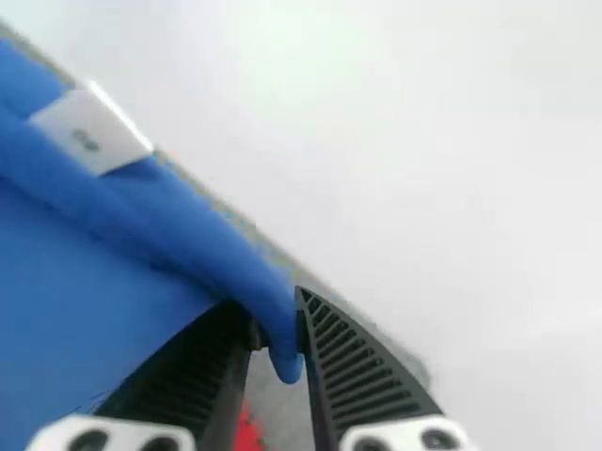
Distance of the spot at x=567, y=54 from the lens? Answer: 496 millimeters
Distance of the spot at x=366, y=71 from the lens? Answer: 532 millimeters
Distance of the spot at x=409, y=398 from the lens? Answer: 86 millimeters
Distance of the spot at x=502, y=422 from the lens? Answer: 688 millimeters
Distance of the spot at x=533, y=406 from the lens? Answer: 666 millimeters
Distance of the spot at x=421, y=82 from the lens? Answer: 530 millimeters
